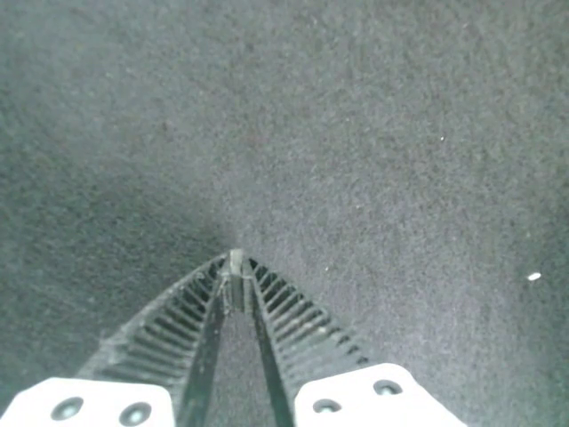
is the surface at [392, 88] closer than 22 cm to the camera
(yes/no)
yes

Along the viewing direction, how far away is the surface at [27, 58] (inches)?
About 5 in from the camera.

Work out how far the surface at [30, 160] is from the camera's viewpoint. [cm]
The surface at [30, 160] sits about 14 cm away.

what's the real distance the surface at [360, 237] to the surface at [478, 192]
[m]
It comes to 0.05 m.

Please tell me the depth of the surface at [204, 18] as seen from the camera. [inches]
Its depth is about 6 in.

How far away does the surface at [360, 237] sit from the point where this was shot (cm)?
16 cm from the camera.

